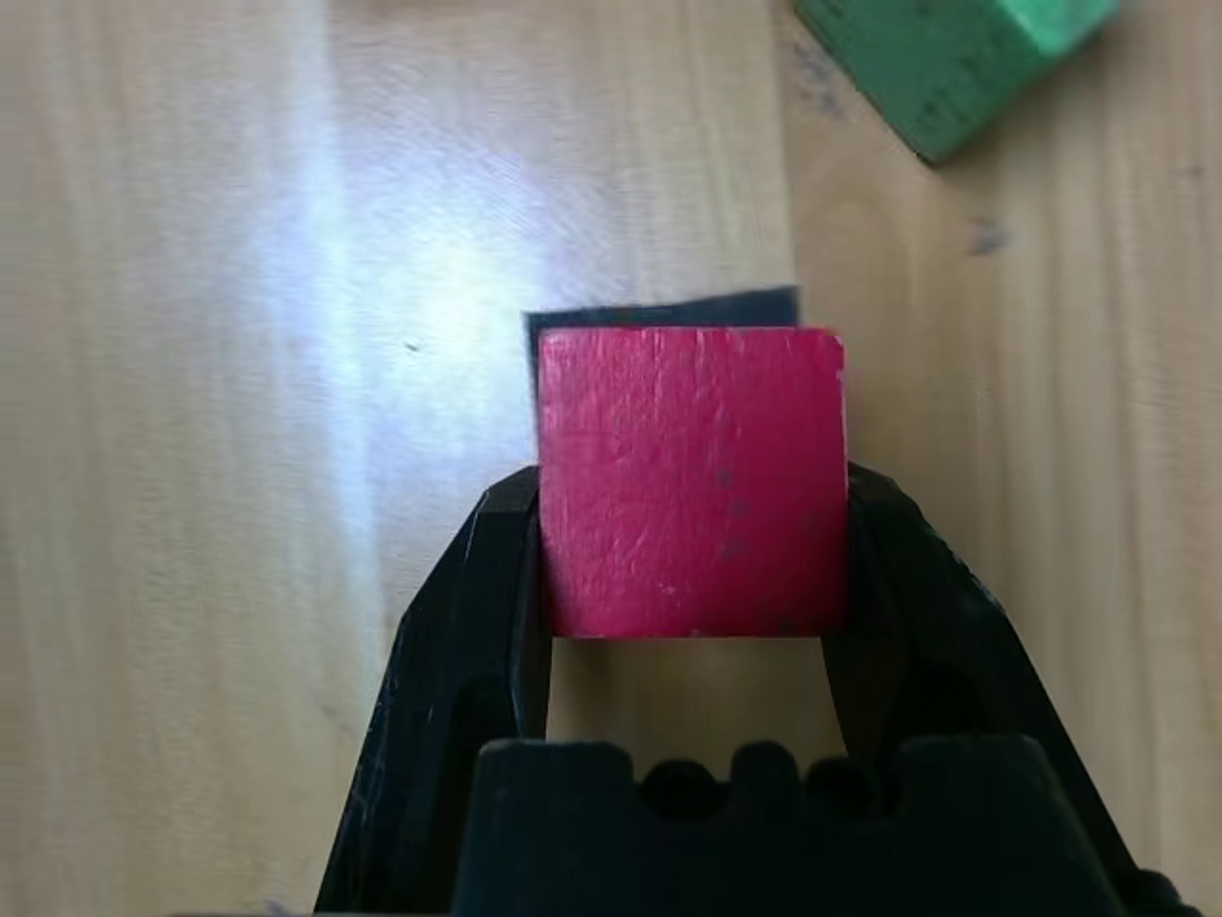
Operator: If the photo is trimmed a little at a time from the bottom, which of the plain red cube at (694, 469) or the light green matte cube at (940, 65) gets cut off first?
Robot: the plain red cube
Operator: If the light green matte cube at (940, 65) and the plain red cube at (694, 469) swapped places, which one would move leftward in the picture, the plain red cube at (694, 469) or the light green matte cube at (940, 65)?
Robot: the light green matte cube
Operator: Horizontally in the camera view, the space between the light green matte cube at (940, 65) and the plain red cube at (694, 469) lies on which side of the plain red cube at (694, 469), right or left?
Robot: right
